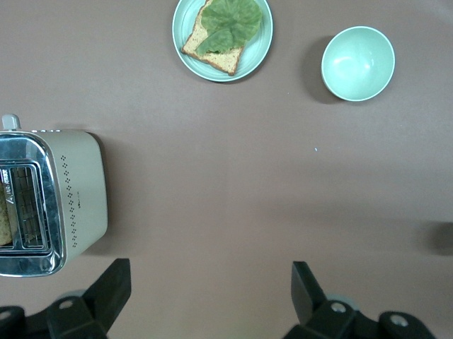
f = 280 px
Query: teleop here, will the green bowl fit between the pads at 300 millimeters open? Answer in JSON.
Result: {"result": true}
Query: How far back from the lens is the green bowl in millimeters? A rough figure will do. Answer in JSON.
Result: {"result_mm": 546}
